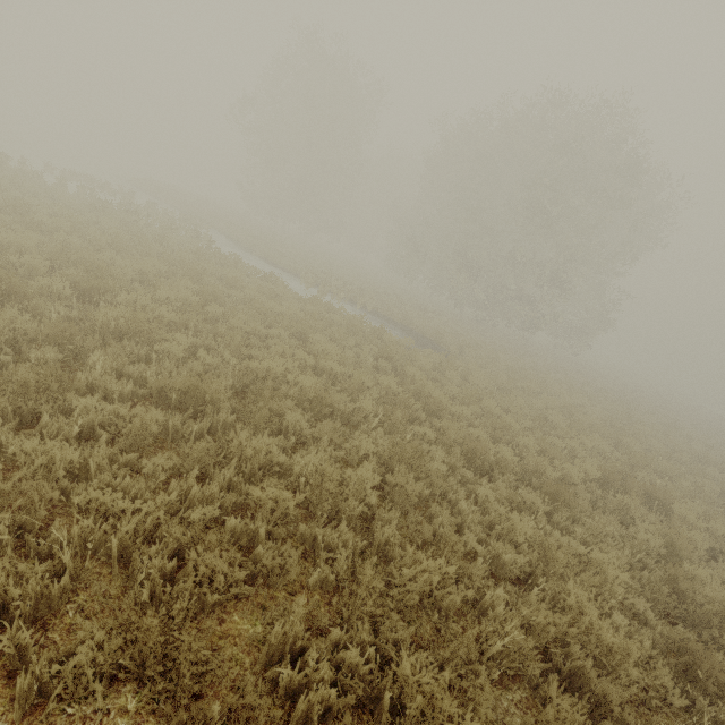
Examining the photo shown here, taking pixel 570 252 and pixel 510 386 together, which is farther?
pixel 570 252

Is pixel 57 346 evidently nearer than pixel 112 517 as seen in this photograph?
No

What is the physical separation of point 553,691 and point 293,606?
2.20 metres

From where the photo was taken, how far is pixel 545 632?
3.74 m

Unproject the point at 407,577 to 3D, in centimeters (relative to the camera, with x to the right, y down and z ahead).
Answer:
(46, 220, 371)

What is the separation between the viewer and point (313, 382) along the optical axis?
6598 mm

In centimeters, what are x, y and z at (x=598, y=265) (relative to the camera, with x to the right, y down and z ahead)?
(1670, -685, 2562)

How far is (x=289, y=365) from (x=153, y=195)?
31.8m

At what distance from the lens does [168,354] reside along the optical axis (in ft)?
20.2

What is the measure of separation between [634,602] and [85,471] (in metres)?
6.91

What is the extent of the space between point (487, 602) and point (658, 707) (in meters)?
2.12

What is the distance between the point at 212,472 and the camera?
419 centimetres

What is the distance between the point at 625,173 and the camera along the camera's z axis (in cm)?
2414

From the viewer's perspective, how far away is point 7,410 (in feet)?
12.6

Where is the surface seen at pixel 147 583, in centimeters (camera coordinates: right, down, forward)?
(-175, 181, 296)

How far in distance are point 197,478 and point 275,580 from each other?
5.35ft

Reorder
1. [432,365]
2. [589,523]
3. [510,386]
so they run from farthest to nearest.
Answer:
[510,386] > [432,365] > [589,523]

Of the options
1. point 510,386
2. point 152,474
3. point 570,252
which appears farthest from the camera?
point 570,252

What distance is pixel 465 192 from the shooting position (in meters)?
27.9

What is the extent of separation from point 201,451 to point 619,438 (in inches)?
534

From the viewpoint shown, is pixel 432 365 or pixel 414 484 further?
pixel 432 365

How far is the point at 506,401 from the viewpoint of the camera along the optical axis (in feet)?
37.8
